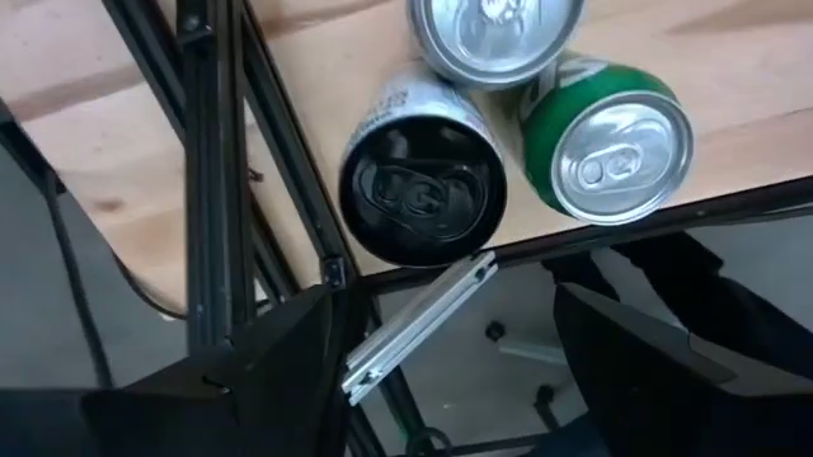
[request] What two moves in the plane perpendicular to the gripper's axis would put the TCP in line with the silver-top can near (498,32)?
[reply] Right: 2.1 centimeters, then up: 7.2 centimeters
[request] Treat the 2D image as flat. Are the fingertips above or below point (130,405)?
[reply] Above
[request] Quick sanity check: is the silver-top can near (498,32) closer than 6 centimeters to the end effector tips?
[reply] No
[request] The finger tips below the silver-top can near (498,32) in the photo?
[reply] Yes
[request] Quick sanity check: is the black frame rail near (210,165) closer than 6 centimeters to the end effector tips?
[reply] No
